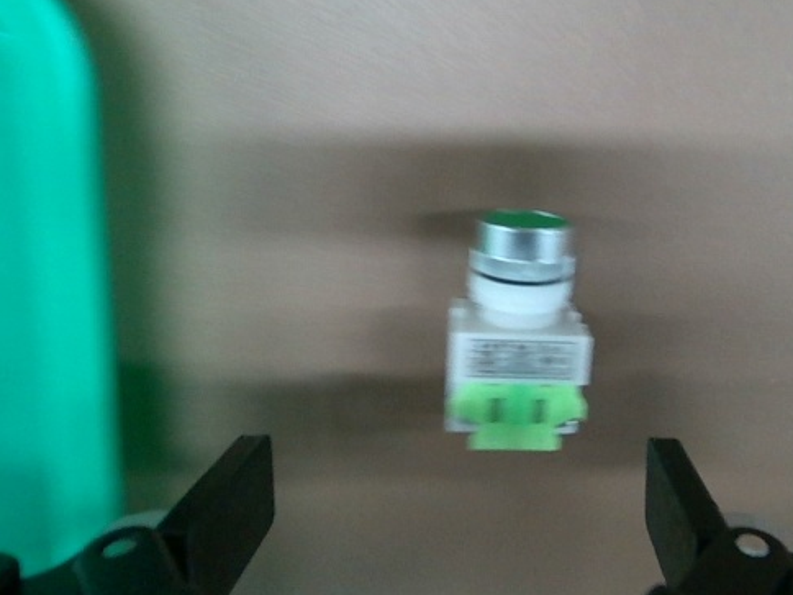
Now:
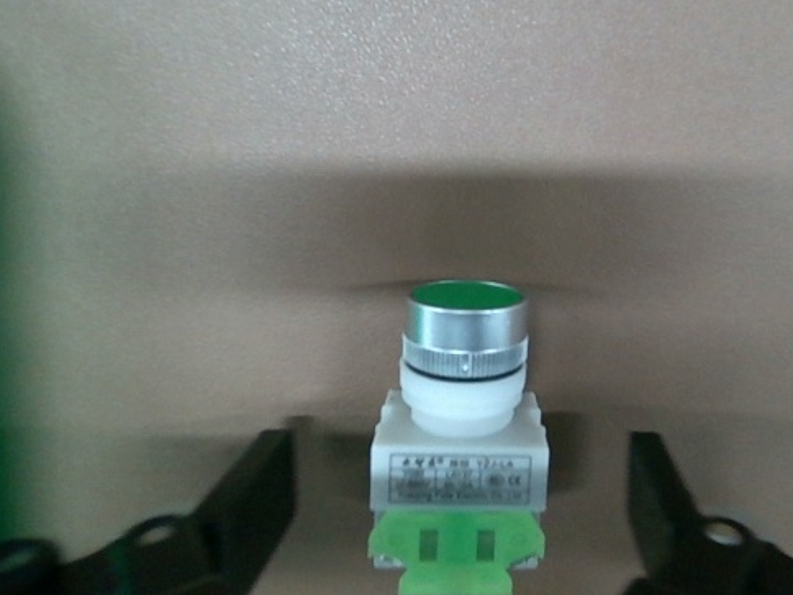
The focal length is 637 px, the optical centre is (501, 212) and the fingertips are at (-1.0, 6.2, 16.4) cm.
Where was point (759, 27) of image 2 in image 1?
[760, 7]
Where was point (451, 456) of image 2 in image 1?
[513, 342]
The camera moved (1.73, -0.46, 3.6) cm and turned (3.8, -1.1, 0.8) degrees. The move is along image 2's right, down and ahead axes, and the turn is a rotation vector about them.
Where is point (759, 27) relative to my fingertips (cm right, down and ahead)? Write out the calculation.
In image 1: (760, 7)
Lens distortion: small
Corrected for the turn = (760, 7) rotated by (-3.8, 1.1, -0.8) degrees = (767, 48)
Parallax in y = 48 - 27 = 21 px
Pixels from centre = 48 - 212 = -164 px
Depth = (focal length * move down - pixels from centre * move ahead) / parallax = (637 * (-0.46) - (-164) * 3.6) / 21 = (-293.02 - (-590.4)) / 21 = 297.38 / 21 = 14.2 cm
Right of the camera = (x - centre x) * depth / focal length = (759 - 501) * 14.2 / 637 = 5.8 cm
Down from the camera = (y - centre y) * depth / focal length = (27 - 212) * 14.2 / 637 = -4.1 cm
Offset = (right, down, depth) - fingertips = (5.8, -4.1, 14.2) - (-1.0, 6.2, 16.4) = (6.8, -10.3, -2.2) cm
Between the fingers? no
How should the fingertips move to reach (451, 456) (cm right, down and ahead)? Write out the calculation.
In image 1: (513, 342)
Lens distortion: small
Corrected for the turn = (513, 342) rotated by (-3.8, 1.1, -0.8) degrees = (528, 386)
Parallax in x = 528 - 451 = 77 px
Pixels from centre = 528 - 501 = 27 px
Depth = (focal length * move right - pixels from centre * move ahead) / parallax = (637 * 1.73 - 27 * 3.6) / 77 = (1102.01 - 97.2) / 77 = 1004.81 / 77 = 13.0 cm
Right of the camera = (x - centre x) * depth / focal length = (451 - 501) * 13.0 / 637 = -1.0 cm
Down from the camera = (y - centre y) * depth / focal length = (456 - 212) * 13.0 / 637 = 5.0 cm
Offset = (right, down, depth) - fingertips = (-1.0, 5.0, 13.0) - (-1.0, 6.2, 16.4) = (0.0, -1.2, -3.4) cm
Between the fingers? maybe
